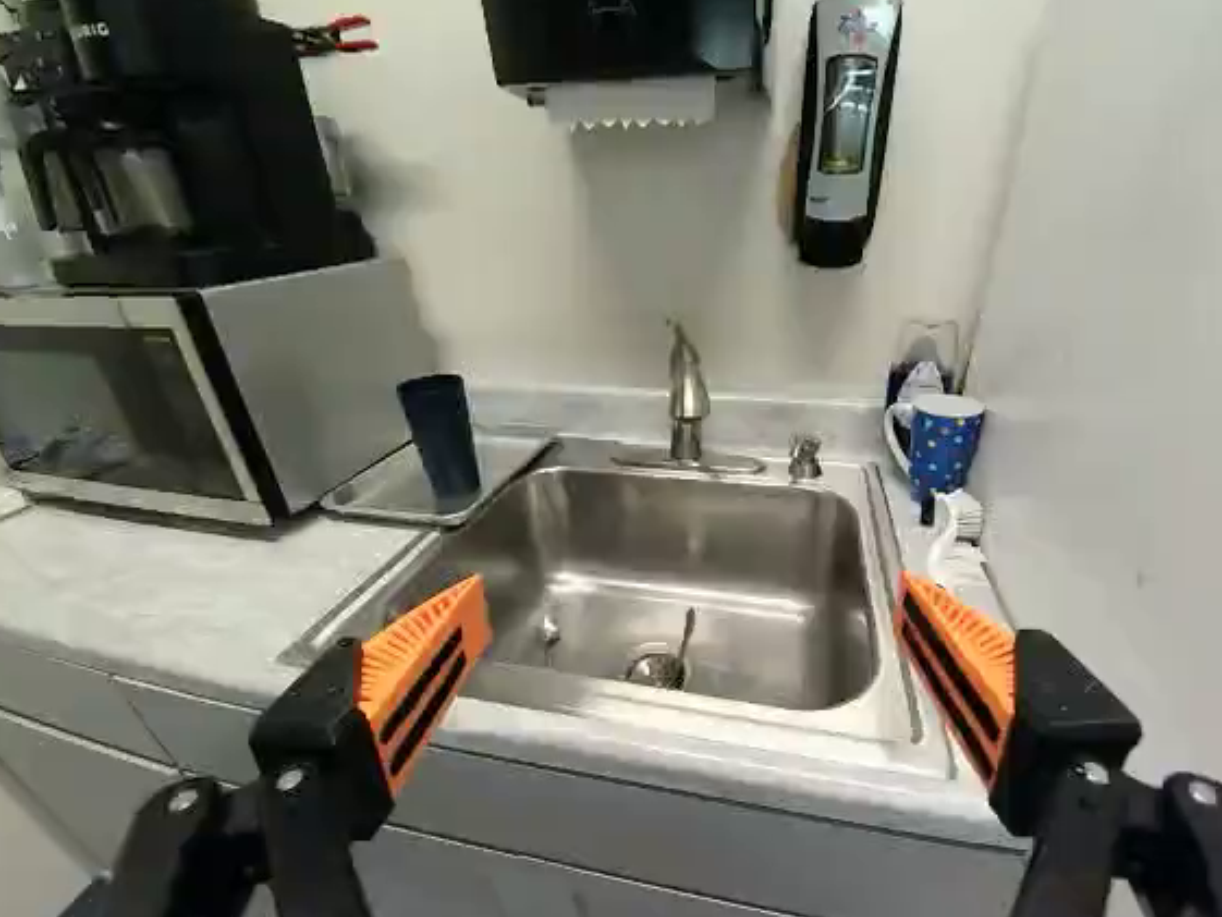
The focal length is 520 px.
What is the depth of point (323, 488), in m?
0.74
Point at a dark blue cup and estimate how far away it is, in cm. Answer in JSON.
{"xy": [432, 399], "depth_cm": 71.0}
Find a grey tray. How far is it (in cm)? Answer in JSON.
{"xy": [393, 491], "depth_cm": 79.0}
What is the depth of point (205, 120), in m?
0.60
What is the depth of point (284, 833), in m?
0.10
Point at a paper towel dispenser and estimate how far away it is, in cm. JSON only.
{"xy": [587, 3], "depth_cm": 51.3}
